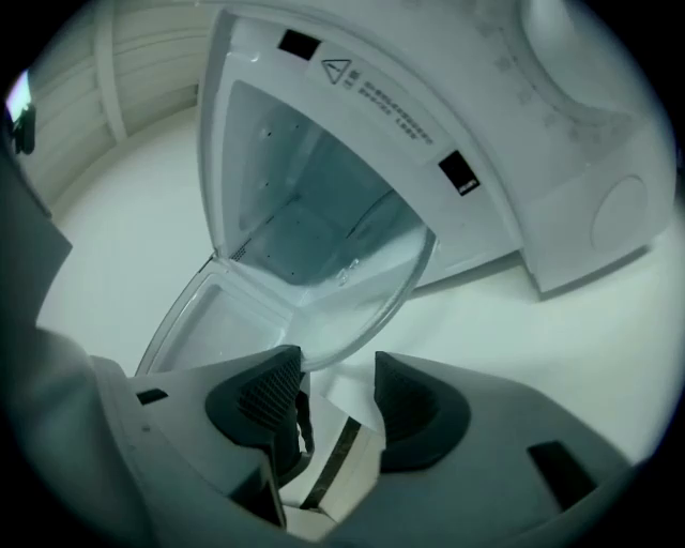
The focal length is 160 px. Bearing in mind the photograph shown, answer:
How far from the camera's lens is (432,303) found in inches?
5.31

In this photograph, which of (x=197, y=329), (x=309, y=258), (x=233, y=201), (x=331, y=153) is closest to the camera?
(x=233, y=201)

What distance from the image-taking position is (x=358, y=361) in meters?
0.169

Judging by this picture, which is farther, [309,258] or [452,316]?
[309,258]

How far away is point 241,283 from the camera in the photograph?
27.6cm

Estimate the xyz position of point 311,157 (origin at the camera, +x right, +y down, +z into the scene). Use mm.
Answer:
(-60, -240, 299)

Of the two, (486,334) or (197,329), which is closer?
(486,334)

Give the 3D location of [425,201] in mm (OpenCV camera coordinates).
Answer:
(46, -38, 78)

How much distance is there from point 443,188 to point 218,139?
0.158m

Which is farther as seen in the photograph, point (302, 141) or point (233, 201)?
point (302, 141)

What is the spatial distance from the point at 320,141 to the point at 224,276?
314mm

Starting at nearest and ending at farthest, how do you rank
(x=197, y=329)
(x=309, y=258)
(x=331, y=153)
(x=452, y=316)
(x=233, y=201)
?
(x=452, y=316) → (x=233, y=201) → (x=197, y=329) → (x=331, y=153) → (x=309, y=258)

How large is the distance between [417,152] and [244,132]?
0.140m

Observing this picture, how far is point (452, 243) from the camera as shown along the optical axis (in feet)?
0.292

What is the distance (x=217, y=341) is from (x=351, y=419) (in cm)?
24.9

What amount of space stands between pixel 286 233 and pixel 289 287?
0.132 m

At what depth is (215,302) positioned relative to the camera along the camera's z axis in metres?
0.248

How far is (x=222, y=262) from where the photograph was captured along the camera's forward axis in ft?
0.870

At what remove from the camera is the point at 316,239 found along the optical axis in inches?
16.16

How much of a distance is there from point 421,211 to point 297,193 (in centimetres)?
38.6

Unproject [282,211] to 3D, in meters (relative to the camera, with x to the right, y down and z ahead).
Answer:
(-0.142, -0.147, 0.371)

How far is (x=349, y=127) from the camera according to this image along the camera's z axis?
0.063 meters

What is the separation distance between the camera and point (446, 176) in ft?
0.205
